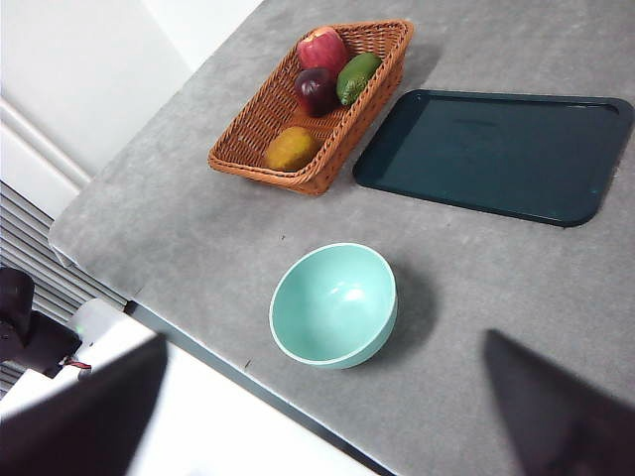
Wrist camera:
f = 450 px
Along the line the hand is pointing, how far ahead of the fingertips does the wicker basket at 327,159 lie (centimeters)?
40.4 cm
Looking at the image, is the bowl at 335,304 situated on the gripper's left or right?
right
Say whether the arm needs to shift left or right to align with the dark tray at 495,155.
right
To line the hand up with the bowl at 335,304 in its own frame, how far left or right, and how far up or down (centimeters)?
right by 1.0 cm, down by 15.4 cm
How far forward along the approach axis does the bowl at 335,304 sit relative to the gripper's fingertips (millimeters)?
289 mm
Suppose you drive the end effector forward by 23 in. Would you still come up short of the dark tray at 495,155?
no
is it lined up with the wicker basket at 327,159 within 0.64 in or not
no
